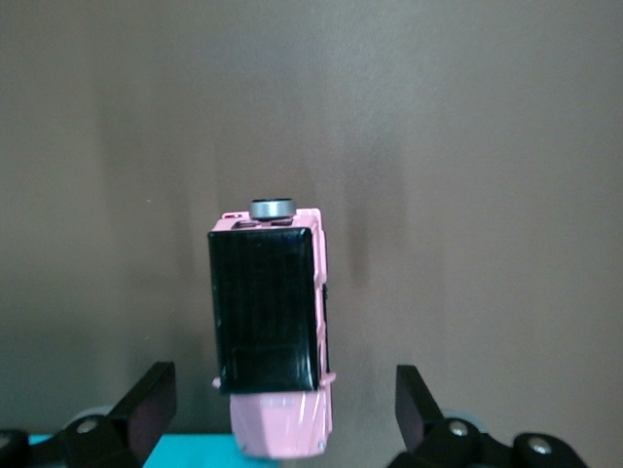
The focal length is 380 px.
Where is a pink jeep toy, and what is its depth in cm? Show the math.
Pixel: (267, 249)
Edges: (216, 330), (325, 327)
Size in the image = √((325 − 216)² + (330 − 327)²) = 109 px
True size ≈ 4.0 cm
Distance from the camera = focal length × true size ÷ size in the image = 380 × 4.0 ÷ 109 = 13.9 cm
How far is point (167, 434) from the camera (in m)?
0.216
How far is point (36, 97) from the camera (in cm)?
19.8
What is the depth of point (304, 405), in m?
0.145
